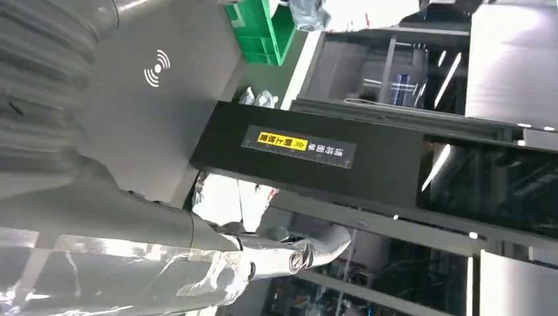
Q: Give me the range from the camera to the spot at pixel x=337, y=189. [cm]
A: roughly 41.3cm
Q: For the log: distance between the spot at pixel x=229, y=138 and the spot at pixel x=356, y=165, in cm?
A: roughly 21.9cm
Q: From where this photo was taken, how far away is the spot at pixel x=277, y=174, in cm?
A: roughly 44.5cm
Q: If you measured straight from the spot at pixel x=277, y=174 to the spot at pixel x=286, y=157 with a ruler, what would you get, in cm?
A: roughly 3.2cm
